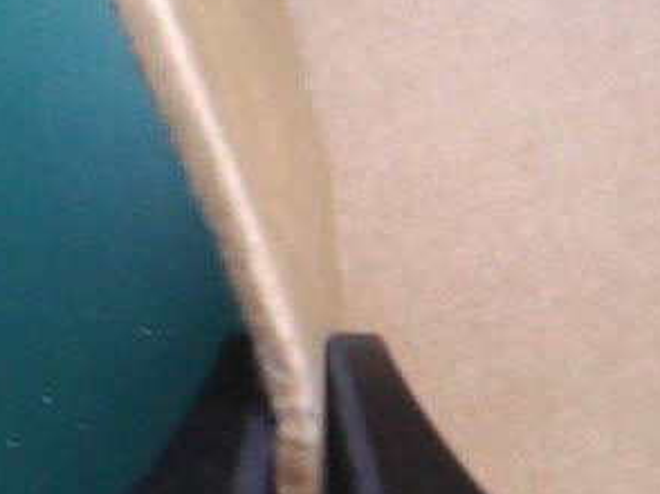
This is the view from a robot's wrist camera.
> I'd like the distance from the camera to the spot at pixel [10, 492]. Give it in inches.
11.2
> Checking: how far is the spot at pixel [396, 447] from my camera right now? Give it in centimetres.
9.4
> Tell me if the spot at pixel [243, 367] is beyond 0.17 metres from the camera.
nope
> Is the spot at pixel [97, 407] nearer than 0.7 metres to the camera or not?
yep
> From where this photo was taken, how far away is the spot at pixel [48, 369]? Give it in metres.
0.282
